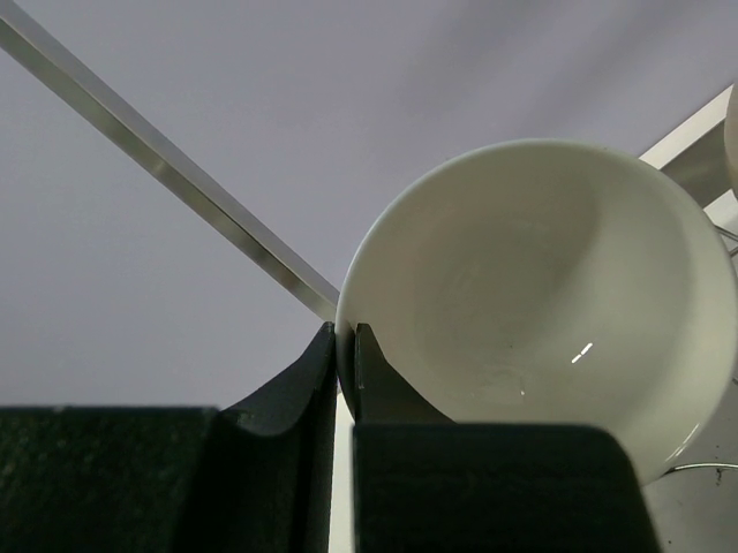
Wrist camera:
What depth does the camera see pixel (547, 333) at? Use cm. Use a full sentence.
Looking through the camera, pixel (547, 333) is about 18.2 centimeters away.
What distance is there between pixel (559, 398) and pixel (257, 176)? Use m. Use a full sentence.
A string stretched from pixel (559, 398) to pixel (257, 176) would measure 0.264 meters.
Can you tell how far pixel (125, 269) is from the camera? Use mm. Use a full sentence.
Pixel (125, 269) is at a depth of 374 millimeters.
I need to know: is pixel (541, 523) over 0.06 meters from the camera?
no
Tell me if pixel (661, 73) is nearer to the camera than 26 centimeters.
no
